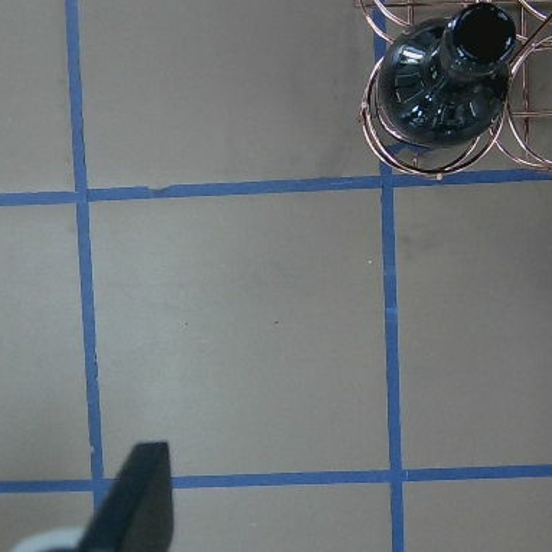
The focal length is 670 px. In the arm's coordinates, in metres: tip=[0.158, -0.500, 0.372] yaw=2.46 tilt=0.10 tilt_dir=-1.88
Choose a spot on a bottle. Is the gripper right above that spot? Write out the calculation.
Bottle: pixel (463, 58)
Going straight down, the gripper lands at: (354, 278)
Offset right in the picture ≈ 0.044 m
Offset up in the picture ≈ 0.118 m
Picture right, in the arm's axes = (cos(yaw), sin(yaw)) = (cos(2.46), sin(2.46)) = (-0.777, 0.630)
Picture up, in the arm's axes = (-sin(yaw), cos(yaw)) = (-0.630, -0.777)
Move = offset right × picture right + offset up × picture up = 0.044 × (-0.777, 0.630) + 0.118 × (-0.630, -0.777) = (-0.109, -0.064) m
New position = tip + move = (0.158, -0.500) + (-0.109, -0.064) = (0.049, -0.564) m
Length of the move = √((-0.109)² + (-0.064)²) = 0.126 m
Lined up (within 0.02 m)? 0.126 ≥ 0.02, so no
